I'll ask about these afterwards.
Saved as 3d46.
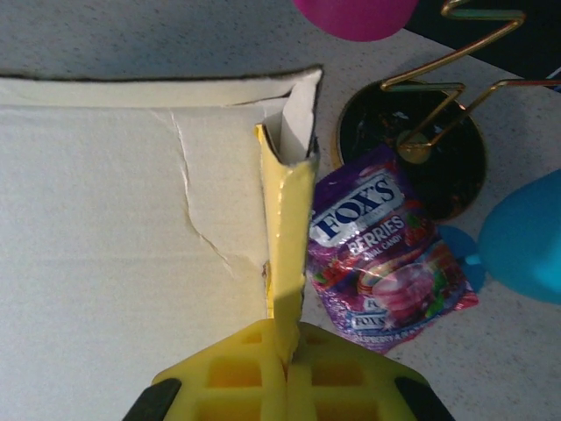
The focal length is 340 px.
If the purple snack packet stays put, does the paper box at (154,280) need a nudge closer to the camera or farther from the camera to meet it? Farther.
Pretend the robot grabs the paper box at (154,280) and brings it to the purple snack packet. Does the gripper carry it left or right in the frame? Right.
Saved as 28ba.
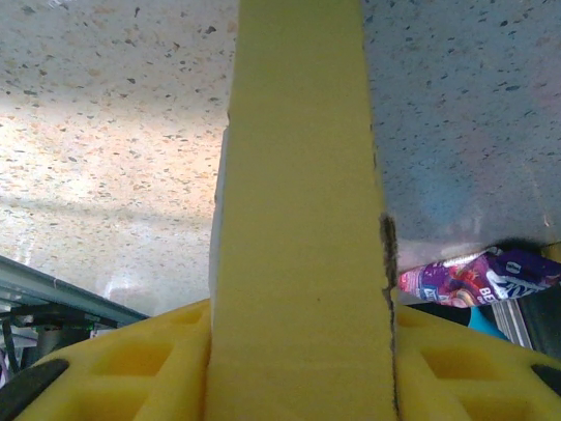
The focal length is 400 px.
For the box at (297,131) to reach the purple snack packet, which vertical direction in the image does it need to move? Down.
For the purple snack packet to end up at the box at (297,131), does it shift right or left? Left.
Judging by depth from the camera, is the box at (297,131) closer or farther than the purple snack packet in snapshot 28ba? Closer.
